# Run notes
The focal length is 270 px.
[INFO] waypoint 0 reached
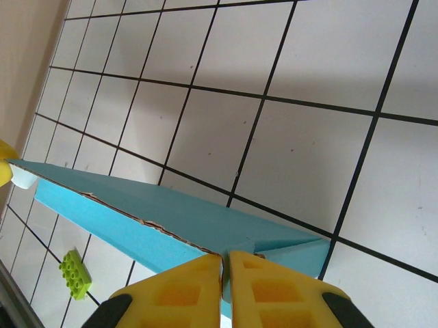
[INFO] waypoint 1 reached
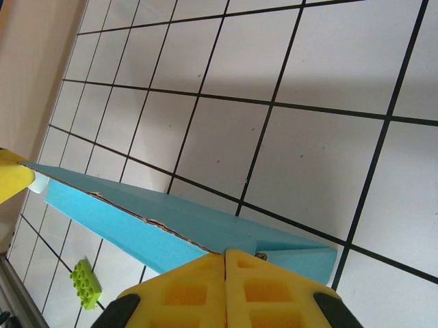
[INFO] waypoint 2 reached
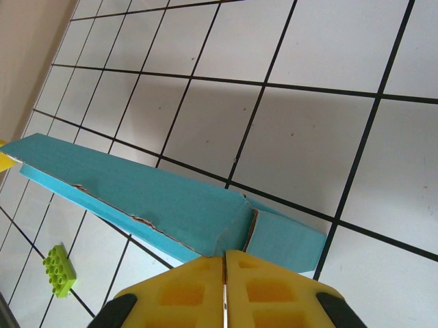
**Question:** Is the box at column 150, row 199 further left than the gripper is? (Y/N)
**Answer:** Y

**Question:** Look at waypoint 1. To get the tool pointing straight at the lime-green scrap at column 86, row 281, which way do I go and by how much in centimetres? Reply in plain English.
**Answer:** You'd go 18.6 centimetres left and 23.5 centimetres down.

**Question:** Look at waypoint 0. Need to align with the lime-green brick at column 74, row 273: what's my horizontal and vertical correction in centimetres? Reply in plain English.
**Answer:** Shift 20.1 centimetres left and 22.3 centimetres down.

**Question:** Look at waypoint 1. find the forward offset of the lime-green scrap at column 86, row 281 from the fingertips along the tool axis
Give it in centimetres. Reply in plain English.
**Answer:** Roughly 19.2 centimetres ahead of the tips.

